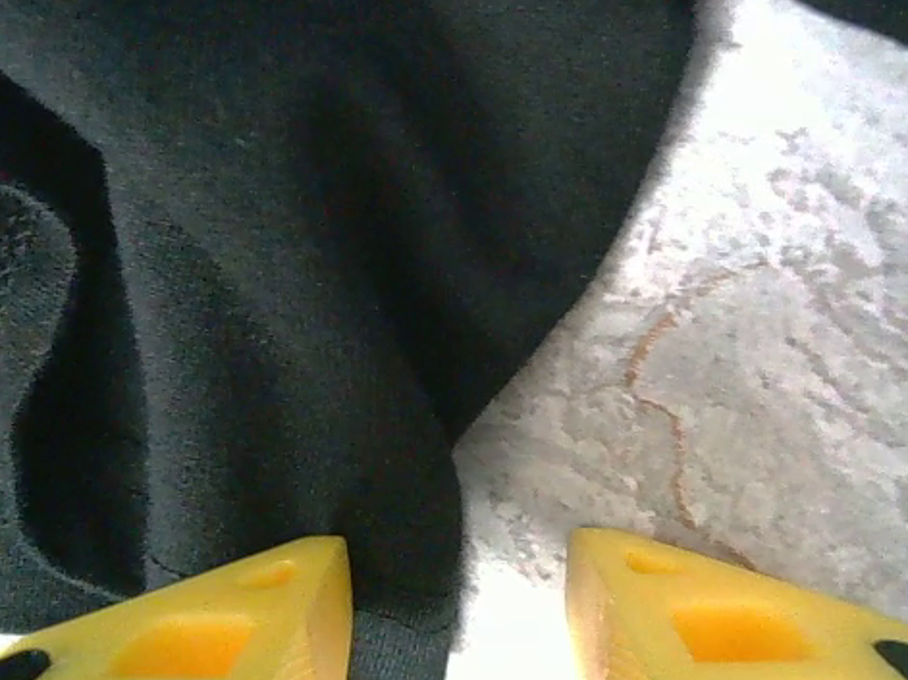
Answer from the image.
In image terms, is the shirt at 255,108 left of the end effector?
yes
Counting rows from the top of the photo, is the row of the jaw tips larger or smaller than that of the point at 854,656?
smaller
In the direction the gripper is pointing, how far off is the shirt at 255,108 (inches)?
0.4
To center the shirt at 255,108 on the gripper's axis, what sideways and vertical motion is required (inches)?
left 0.8 and up 2.2
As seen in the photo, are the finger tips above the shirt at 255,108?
no
